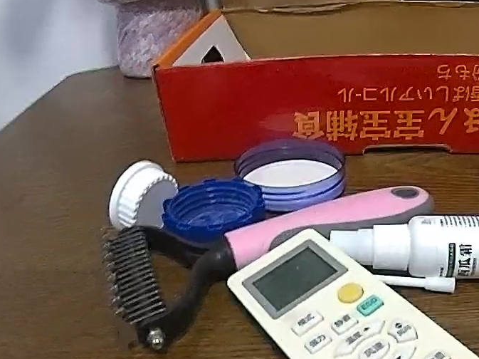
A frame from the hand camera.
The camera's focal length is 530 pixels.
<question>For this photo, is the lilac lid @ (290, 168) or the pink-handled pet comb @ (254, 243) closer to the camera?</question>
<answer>the pink-handled pet comb</answer>
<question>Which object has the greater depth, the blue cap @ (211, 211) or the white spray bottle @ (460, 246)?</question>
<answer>the blue cap</answer>
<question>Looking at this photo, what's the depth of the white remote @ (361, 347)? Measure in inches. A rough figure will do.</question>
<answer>approx. 7 inches</answer>
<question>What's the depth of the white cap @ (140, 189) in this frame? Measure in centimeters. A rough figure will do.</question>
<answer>approx. 27 centimeters</answer>
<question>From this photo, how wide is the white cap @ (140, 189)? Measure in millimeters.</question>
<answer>approx. 29 millimeters</answer>
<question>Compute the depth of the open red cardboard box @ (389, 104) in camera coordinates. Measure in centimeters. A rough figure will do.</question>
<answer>approx. 33 centimeters</answer>
